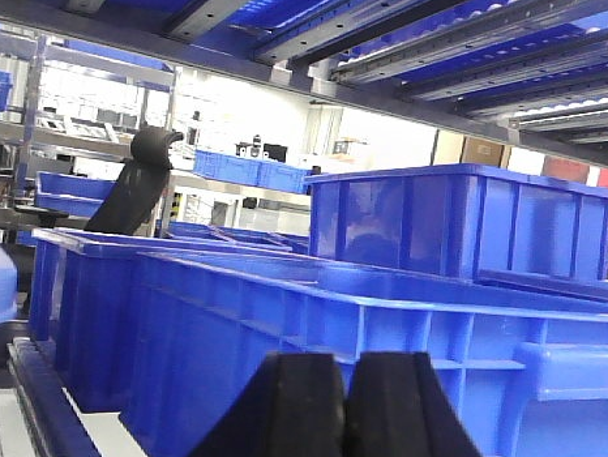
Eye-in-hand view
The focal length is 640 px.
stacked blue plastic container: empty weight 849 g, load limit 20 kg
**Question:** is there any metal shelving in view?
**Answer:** yes, there is

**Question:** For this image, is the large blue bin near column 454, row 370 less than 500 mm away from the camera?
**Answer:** yep

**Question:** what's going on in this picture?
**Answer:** a view past dark gripper fingers at several blue plastic bins, with metal shelving overhead and more bins and racks in a bright room behind.

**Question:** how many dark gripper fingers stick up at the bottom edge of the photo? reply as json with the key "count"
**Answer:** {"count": 2}

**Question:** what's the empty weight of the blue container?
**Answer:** the blue container weighs 849 g when empty.

